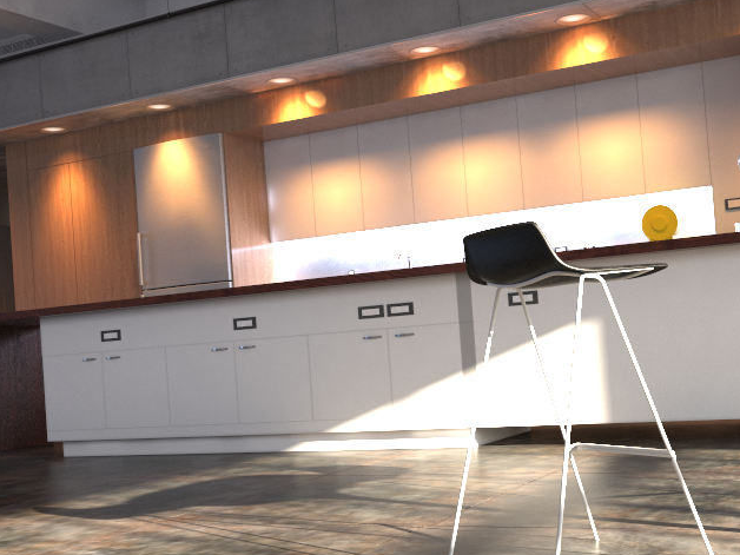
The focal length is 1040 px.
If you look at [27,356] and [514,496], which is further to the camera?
[27,356]

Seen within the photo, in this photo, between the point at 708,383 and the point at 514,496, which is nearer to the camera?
the point at 514,496

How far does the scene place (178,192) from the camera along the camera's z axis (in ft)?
29.8

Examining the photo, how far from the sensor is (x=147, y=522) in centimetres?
379

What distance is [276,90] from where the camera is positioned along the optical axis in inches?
341

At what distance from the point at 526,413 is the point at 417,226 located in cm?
381

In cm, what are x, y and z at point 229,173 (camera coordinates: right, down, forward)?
(-118, -87, 893)

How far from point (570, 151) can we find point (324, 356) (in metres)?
3.07

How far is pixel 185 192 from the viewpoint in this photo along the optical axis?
9.03 meters

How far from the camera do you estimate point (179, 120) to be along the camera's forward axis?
9160 millimetres

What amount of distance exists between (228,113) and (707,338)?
17.2ft

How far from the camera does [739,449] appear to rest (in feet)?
14.5

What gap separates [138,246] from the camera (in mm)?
9253

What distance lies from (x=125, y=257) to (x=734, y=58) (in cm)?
539

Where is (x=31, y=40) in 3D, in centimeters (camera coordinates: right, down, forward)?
(-345, -241, 1107)

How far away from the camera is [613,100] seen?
7.74 m

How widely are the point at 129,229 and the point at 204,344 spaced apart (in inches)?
136

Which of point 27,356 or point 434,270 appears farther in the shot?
point 27,356

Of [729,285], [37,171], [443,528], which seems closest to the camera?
[443,528]

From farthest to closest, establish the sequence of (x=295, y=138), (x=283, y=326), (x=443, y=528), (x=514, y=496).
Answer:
(x=295, y=138)
(x=283, y=326)
(x=514, y=496)
(x=443, y=528)

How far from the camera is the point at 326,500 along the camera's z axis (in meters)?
3.96

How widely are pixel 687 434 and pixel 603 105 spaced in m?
3.33

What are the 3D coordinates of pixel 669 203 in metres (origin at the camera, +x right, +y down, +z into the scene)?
(2.26, -0.56, 7.74)
